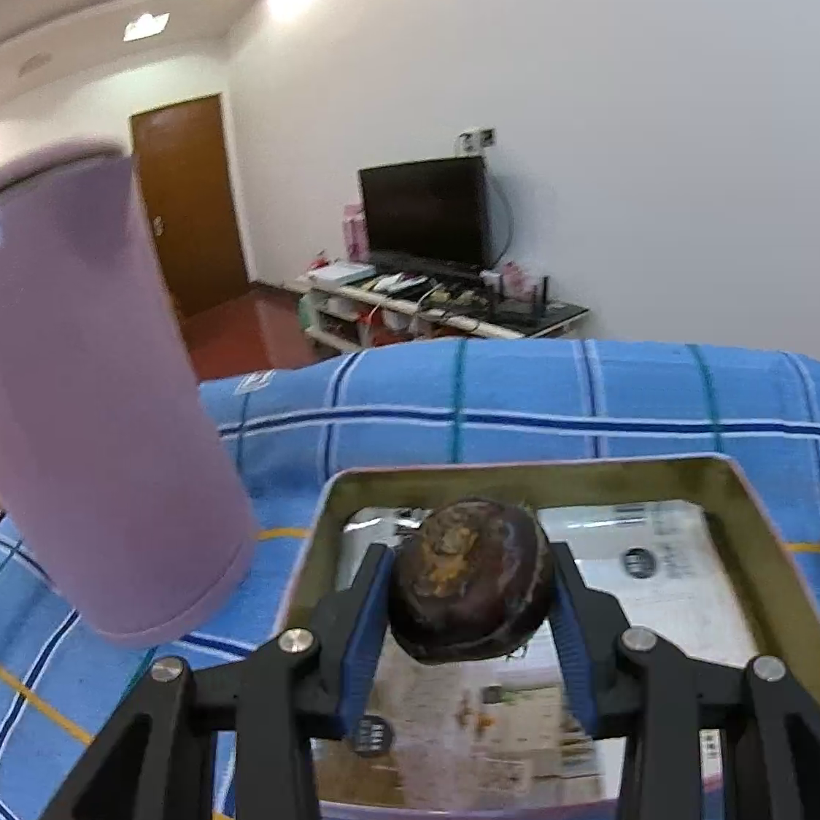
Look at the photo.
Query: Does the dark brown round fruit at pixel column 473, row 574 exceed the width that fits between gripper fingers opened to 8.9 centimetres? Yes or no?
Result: No.
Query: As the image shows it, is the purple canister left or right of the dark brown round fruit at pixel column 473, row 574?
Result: Left.
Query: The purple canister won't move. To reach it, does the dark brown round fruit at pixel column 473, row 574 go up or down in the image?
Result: Up.
